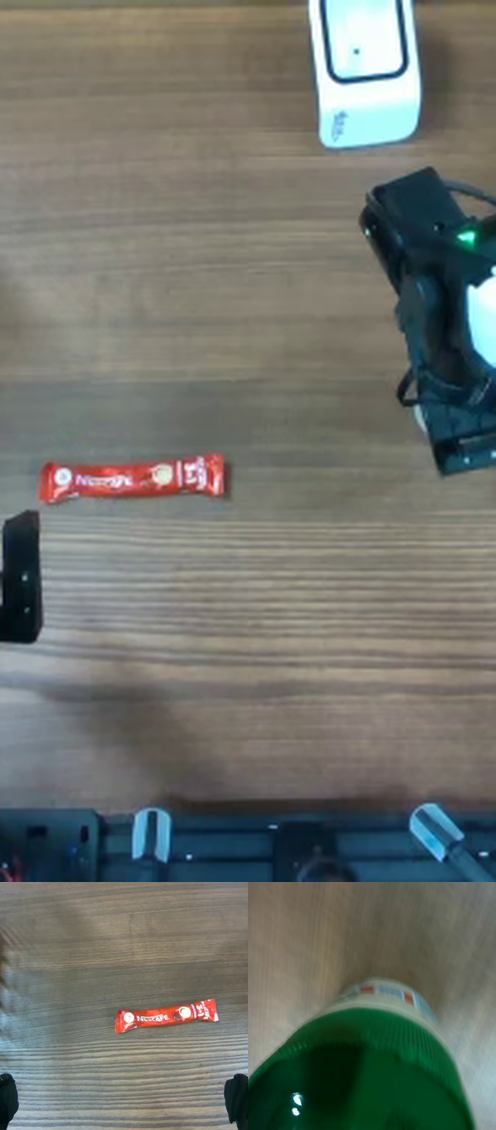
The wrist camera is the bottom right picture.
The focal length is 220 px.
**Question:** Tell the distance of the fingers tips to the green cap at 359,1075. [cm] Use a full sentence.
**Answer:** The distance from the fingertips to the green cap at 359,1075 is 4.5 cm.

